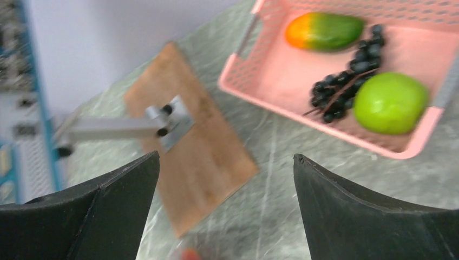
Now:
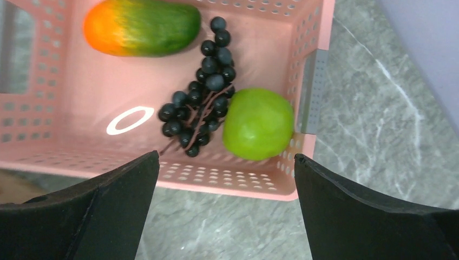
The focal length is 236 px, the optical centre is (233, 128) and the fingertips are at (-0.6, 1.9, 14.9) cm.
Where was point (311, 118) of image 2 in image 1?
[439, 94]
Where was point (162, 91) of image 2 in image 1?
[320, 76]
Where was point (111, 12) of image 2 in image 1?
[305, 19]
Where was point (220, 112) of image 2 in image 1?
[355, 90]
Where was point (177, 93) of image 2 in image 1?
[329, 76]
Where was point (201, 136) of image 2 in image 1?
[337, 107]
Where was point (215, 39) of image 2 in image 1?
[371, 39]
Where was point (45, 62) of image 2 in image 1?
[259, 49]
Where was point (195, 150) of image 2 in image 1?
[330, 117]
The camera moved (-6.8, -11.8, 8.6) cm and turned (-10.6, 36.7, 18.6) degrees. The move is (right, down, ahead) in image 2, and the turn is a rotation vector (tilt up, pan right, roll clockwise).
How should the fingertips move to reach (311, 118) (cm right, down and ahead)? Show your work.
Match in image 1: (439, 94)
Lens distortion: small
Corrected for the turn = (439, 94) rotated by (10.6, -36.7, -18.6) degrees = (235, 30)
Parallax in y = 30 - 118 = -88 px
Pixels from centre = 30 - 128 = -98 px
Depth = (focal length * move down - pixels from centre * move ahead) / parallax = (236 * (-11.8) - (-98) * 8.6) / (-88) = (-2784.8 - (-842.8)) / (-88) = -1942 / (-88) = 22.1 cm
Right of the camera = (x - centre x) * depth / focal length = (311 - 233) * 22.1 / 236 = 7.3 cm
Down from the camera = (y - centre y) * depth / focal length = (118 - 128) * 22.1 / 236 = -0.9 cm
From the fingertips = (right, down, depth) - fingertips = (7.3, -0.9, 22.1) - (-0.6, 1.9, 14.9) = (7.9, -2.8, 7.2) cm
Is that point where the fingertips would close? no
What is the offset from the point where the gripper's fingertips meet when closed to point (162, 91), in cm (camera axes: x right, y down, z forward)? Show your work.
Match in image 1: (320, 76)
Lens distortion: small
Corrected for the turn = (320, 76) rotated by (10.6, -36.7, -18.6) degrees = (135, 26)
Parallax in y = 26 - 91 = -65 px
Pixels from centre = 26 - 128 = -102 px
Depth = (focal length * move down - pixels from centre * move ahead) / parallax = (236 * (-11.8) - (-102) * 8.6) / (-65) = (-2784.8 - (-877.2)) / (-65) = -1907.6 / (-65) = 29.3 cm
Right of the camera ≈ -8.9 cm
Down from the camera ≈ -4.7 cm
From the fingertips = (right, down, depth) - fingertips = (-8.9, -4.7, 29.3) - (-0.6, 1.9, 14.9) = (-8.3, -6.6, 14.4) cm
Is that point where the fingertips would close? no
